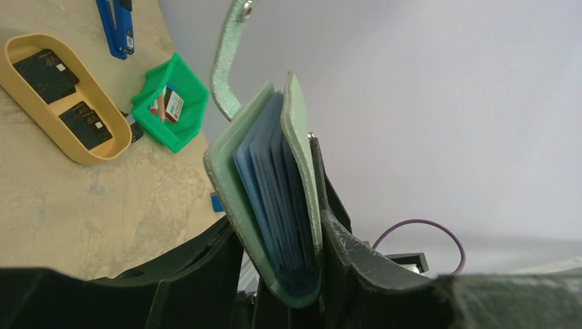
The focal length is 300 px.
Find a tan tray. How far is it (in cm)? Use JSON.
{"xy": [22, 46], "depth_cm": 39.2}
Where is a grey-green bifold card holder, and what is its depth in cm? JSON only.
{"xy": [243, 114], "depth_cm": 11.9}
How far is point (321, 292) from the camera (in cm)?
11.7
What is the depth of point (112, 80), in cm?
54.7
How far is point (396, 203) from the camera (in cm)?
74.6
